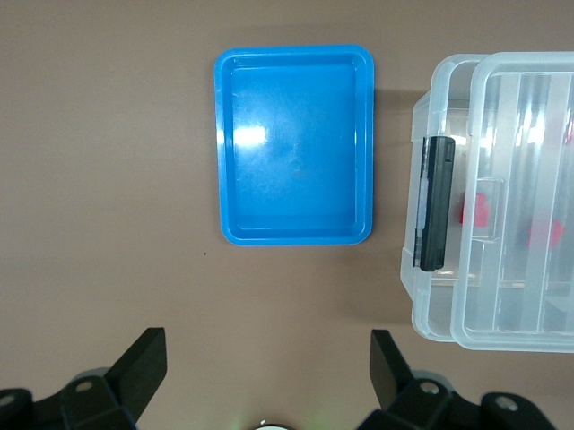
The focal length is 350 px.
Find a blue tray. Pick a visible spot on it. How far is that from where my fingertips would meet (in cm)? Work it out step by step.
Where the fingertips would meet: at (268, 350), depth ~ 16.4 cm
Blue tray: at (293, 107), depth ~ 60.3 cm
Ahead = object depth - fingertip depth = 60.3 - 16.4 = 43.9 cm
Right of the fingertips ~ 1.7 cm
Down from the fingertips ~ -25.7 cm
Straight-line distance = sqrt(ahead**2 + right**2 + down**2) = sqrt(43.9**2 + 1.7**2 + (-25.7)**2) = 50.9 cm
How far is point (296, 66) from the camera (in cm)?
59.2
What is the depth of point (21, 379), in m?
0.695
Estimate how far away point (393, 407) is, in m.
0.093
